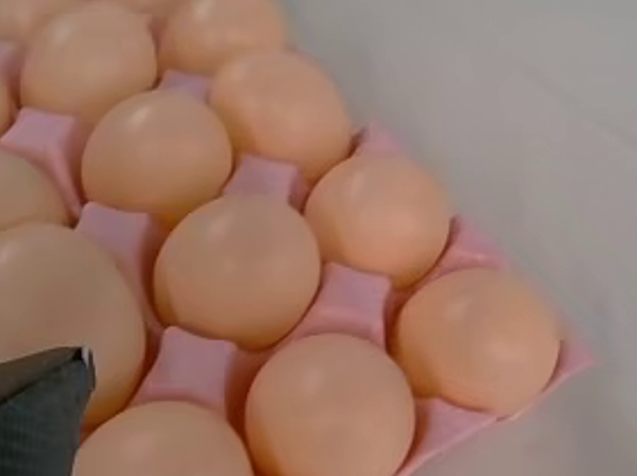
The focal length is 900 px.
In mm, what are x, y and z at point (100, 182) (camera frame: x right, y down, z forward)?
(-61, -15, 255)

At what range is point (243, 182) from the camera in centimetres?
25.8

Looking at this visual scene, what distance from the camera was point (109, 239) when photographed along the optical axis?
24.0cm

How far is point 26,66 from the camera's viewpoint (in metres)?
0.288

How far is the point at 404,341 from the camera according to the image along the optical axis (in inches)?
8.93

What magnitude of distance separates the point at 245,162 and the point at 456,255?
2.66 inches

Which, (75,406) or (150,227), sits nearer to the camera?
(75,406)

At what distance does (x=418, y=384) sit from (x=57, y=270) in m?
0.092

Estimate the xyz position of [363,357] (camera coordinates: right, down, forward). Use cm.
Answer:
(1.1, 2.8, 20.8)

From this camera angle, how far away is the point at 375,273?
24.2cm

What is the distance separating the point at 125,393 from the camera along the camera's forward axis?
214mm

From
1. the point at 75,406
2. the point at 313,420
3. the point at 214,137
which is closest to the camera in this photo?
the point at 75,406

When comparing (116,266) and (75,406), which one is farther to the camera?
(116,266)

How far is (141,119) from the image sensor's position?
25.9 centimetres

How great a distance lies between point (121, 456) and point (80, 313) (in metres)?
0.042

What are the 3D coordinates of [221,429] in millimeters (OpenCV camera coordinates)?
(-21, 42, 193)

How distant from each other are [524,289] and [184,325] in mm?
87

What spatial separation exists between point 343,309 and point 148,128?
3.07 inches

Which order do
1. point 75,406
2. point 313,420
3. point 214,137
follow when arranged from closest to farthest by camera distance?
point 75,406 < point 313,420 < point 214,137

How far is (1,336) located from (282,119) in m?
0.107

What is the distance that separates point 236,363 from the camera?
0.717ft

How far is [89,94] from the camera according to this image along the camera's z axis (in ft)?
0.920
